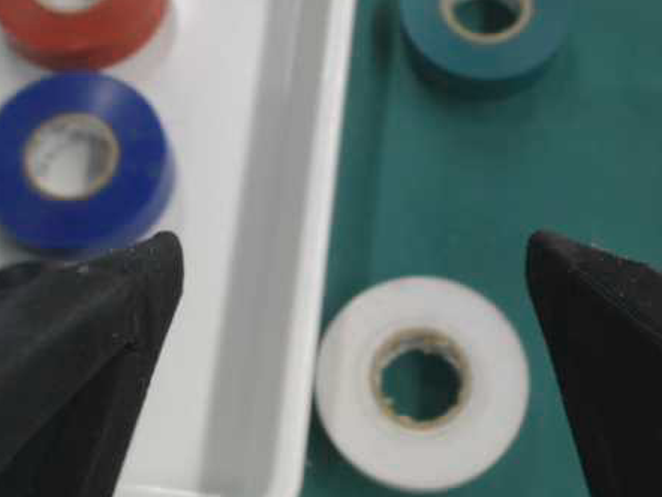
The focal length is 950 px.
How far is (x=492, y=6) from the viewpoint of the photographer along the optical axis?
0.412m

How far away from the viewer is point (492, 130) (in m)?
0.395

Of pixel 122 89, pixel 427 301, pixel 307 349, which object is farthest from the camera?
pixel 122 89

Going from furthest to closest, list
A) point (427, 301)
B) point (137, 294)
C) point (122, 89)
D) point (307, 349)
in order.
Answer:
point (122, 89), point (427, 301), point (307, 349), point (137, 294)

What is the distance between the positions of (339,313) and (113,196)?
0.099 metres

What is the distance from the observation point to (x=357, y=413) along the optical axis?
340 millimetres

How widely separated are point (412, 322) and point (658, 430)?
0.231 meters

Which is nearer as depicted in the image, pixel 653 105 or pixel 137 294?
pixel 137 294

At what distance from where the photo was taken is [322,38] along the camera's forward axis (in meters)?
0.371

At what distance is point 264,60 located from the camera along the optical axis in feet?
1.345

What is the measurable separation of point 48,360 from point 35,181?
280mm

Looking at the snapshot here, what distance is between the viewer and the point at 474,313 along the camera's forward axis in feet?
1.150

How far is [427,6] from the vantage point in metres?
0.396

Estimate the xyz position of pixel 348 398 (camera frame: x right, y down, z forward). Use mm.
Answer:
(6, 54, 342)

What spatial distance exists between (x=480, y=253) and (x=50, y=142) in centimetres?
17.8

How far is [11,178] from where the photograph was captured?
0.373m

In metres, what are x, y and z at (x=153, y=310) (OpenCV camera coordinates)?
(-0.027, 0.010, 0.148)

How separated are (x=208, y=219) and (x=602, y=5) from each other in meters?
0.195

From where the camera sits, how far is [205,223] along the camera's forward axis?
0.387 metres

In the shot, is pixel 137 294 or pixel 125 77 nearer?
pixel 137 294

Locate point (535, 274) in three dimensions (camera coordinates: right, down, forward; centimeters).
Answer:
(3.5, 0.4, 16.2)

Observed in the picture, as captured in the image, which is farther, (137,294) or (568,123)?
(568,123)
